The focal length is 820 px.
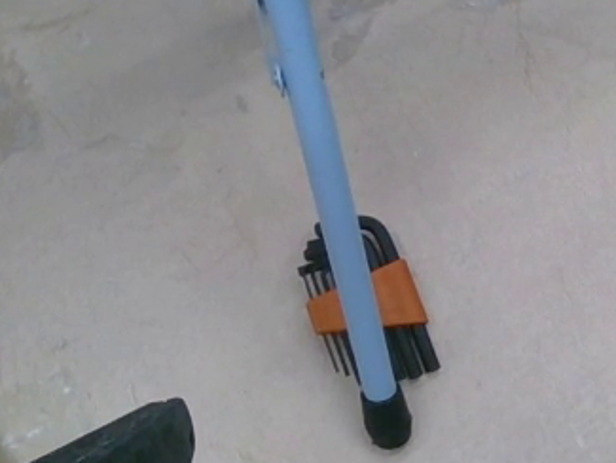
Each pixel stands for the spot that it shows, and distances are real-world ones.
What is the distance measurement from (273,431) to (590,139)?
0.686ft

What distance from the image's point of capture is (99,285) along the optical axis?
0.39 m

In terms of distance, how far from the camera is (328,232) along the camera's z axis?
0.30 m

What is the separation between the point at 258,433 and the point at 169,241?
0.334ft

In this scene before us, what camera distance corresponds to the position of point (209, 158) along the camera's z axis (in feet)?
1.37

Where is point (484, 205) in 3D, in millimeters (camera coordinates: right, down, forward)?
(85, -12, 389)

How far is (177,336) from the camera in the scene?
1.240 feet

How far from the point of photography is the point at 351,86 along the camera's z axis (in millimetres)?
428

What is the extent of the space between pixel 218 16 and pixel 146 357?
18.8 cm

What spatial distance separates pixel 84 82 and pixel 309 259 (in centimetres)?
16.1

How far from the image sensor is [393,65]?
431 millimetres

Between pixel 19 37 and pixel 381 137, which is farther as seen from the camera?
pixel 19 37

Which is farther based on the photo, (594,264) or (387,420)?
(594,264)

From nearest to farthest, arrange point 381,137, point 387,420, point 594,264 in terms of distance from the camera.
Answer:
point 387,420, point 594,264, point 381,137

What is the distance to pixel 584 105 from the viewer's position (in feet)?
1.34

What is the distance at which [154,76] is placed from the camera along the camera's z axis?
0.44 meters

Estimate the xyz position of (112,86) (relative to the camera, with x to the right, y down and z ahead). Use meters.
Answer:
(-0.094, -0.072, 0.443)

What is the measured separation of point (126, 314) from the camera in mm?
386

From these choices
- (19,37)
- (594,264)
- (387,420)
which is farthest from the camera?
(19,37)

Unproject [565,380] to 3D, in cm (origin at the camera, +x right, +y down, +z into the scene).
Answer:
(11.4, 6.6, 34.6)

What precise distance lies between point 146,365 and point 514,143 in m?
0.20

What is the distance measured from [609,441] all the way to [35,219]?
0.926 ft
